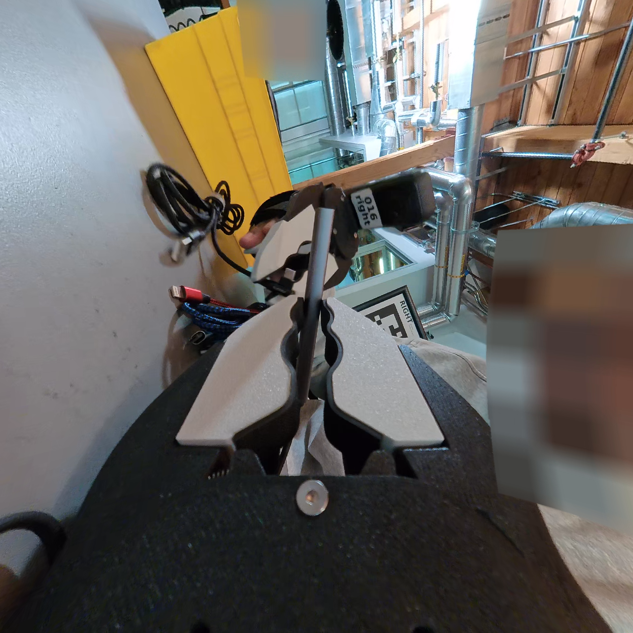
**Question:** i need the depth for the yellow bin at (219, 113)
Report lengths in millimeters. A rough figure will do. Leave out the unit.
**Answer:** 294

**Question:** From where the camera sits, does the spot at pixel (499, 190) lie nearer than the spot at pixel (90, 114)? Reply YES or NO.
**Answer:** NO

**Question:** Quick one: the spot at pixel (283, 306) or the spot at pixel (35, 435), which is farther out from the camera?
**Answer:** spot at pixel (283, 306)

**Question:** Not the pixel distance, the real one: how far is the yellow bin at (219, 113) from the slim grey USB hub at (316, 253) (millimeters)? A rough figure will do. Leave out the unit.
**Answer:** 278

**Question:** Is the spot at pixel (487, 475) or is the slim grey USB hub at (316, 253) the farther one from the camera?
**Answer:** slim grey USB hub at (316, 253)

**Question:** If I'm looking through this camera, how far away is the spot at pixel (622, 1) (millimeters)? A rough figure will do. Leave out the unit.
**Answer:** 1776

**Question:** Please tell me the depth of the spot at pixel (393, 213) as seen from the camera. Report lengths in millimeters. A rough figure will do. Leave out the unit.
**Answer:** 251

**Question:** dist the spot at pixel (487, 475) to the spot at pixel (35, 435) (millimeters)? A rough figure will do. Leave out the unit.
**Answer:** 98

